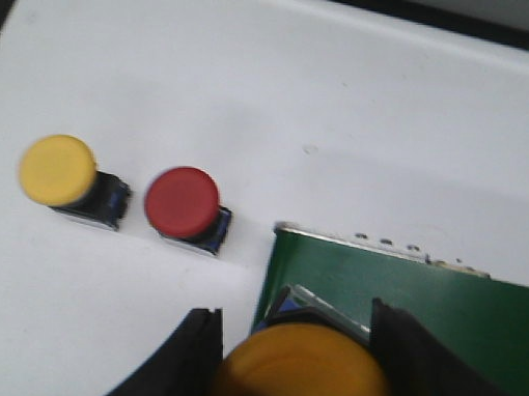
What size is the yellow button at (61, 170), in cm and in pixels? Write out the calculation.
True span ~ 3.7 cm
Opposite edges: (20, 170), (95, 170)
Span in pixels = 95 - 20 = 75 px
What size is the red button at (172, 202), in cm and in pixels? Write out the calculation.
True span ~ 3.6 cm
Opposite edges: (145, 202), (218, 202)
Span in pixels = 218 - 145 = 73 px
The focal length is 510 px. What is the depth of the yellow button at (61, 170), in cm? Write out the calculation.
Depth = focal length * true span / span in pixels = 510 * 3.7 / 75 = 25.2 cm
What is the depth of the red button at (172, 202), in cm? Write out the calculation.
Depth = focal length * true span / span in pixels = 510 * 3.6 / 73 = 25.2 cm
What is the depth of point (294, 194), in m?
0.338
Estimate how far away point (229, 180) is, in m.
0.338
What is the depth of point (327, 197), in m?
0.338
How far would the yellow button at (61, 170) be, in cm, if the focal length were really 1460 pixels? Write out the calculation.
Depth = focal length * true span / span in pixels = 1460 * 3.7 / 75 = 72.0 cm
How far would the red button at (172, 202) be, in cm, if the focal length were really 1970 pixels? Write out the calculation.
Depth = focal length * true span / span in pixels = 1970 * 3.6 / 73 = 97.2 cm
